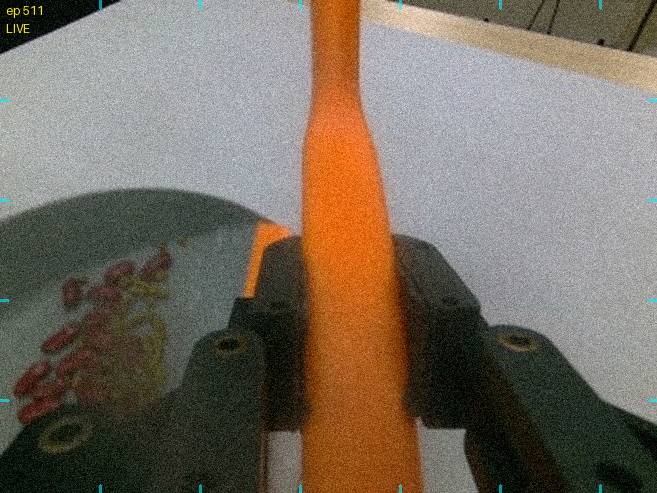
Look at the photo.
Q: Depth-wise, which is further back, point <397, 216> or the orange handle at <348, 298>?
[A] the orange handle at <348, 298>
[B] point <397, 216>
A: [B]
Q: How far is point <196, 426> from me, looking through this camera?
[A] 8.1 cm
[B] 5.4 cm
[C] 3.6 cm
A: [B]
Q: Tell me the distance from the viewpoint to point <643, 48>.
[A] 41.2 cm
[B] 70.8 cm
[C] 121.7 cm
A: [C]
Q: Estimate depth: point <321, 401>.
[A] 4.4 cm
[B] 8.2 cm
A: [B]
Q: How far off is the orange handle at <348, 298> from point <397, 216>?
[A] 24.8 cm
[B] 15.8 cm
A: [B]
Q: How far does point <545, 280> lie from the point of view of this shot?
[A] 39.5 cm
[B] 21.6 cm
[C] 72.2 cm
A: [B]
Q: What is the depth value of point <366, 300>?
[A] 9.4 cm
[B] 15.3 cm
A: [A]
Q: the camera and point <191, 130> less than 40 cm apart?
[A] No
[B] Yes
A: [B]
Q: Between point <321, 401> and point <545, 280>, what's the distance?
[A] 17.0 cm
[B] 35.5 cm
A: [A]
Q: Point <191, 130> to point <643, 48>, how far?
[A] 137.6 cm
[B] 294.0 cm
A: [A]
